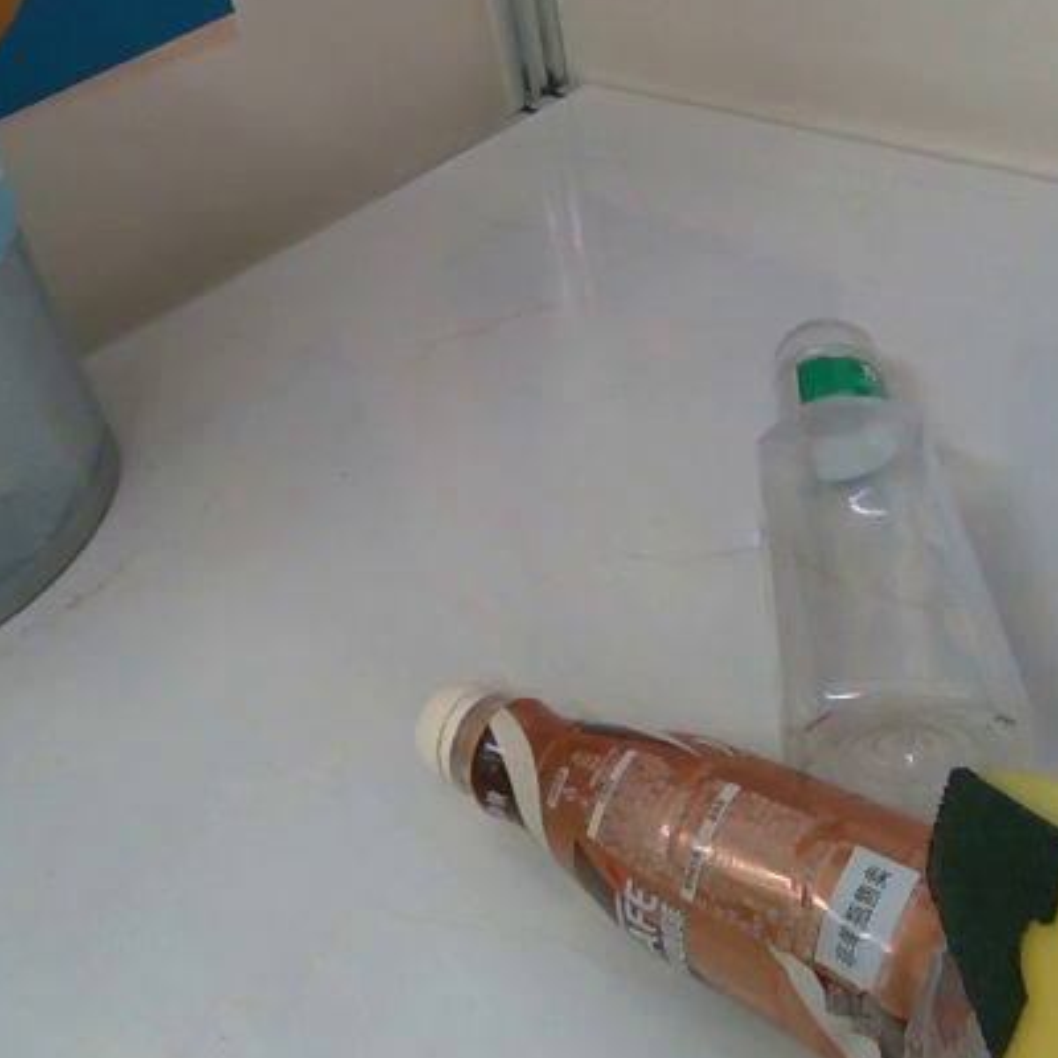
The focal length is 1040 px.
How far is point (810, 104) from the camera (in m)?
0.660
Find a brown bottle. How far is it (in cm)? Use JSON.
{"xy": [765, 879], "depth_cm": 23.6}
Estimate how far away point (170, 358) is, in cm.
61.4
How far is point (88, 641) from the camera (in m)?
0.441
